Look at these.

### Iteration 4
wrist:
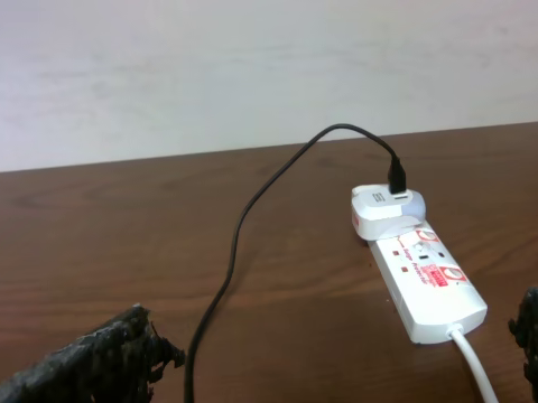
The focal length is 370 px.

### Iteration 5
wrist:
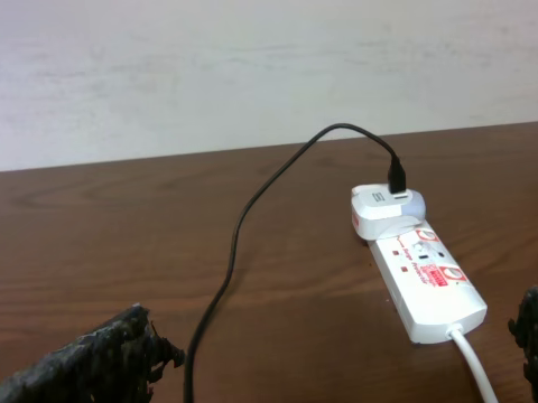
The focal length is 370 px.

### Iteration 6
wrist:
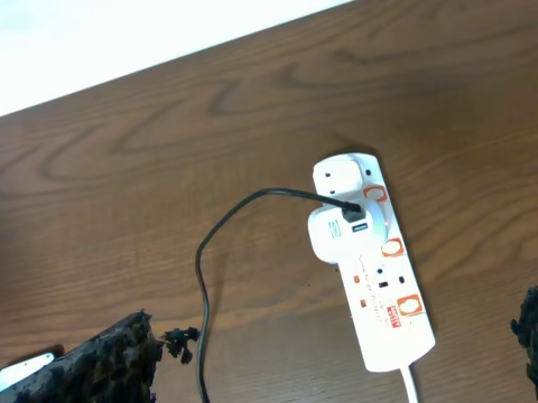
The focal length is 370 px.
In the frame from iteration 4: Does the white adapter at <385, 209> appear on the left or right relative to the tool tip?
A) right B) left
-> A
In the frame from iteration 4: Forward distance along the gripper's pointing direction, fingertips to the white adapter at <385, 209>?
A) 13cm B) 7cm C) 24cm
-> C
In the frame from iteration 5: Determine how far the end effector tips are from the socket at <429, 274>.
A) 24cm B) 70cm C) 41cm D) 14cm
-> A
